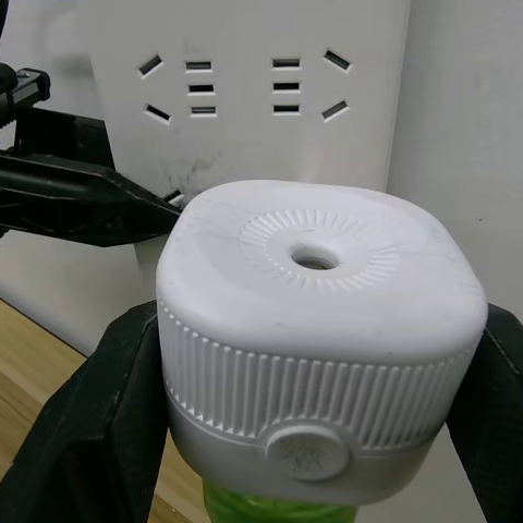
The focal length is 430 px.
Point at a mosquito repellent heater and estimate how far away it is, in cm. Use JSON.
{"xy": [316, 328], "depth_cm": 6.1}
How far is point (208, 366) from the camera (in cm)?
6.4
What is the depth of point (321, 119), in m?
0.120
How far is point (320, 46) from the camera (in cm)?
10.9
